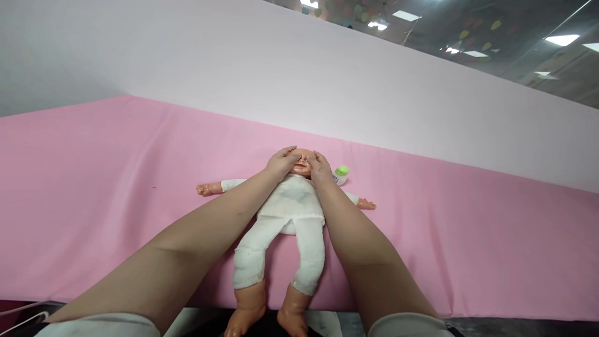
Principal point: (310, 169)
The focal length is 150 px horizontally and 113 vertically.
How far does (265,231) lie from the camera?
0.276 m

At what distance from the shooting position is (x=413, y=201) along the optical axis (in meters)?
0.541

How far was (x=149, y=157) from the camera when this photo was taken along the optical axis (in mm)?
433

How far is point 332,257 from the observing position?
0.317m

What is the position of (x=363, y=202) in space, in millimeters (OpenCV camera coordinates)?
(165, 134, 452)

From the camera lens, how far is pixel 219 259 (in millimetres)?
254

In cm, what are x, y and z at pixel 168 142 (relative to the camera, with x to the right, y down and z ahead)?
(-48.7, -11.9, 49.7)

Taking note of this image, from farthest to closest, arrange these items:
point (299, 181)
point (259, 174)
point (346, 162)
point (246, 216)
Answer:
point (346, 162) → point (299, 181) → point (259, 174) → point (246, 216)

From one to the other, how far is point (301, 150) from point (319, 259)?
351mm

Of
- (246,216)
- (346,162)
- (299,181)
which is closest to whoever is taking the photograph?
(246,216)

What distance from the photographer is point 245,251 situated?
245 mm

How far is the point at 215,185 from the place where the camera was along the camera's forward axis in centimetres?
37.5

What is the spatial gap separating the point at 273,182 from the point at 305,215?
13.2cm

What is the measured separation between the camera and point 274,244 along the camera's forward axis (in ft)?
1.032

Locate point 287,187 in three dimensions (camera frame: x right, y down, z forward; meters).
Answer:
(-0.060, 0.063, 0.379)

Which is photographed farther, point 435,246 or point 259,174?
point 435,246

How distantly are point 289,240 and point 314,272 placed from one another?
101 mm

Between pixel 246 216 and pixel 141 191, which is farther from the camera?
pixel 141 191

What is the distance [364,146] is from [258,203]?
71.2 cm

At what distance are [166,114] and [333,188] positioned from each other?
81.2cm

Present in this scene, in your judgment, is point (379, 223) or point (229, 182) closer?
point (229, 182)

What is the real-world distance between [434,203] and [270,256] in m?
0.627

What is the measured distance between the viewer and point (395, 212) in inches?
18.59
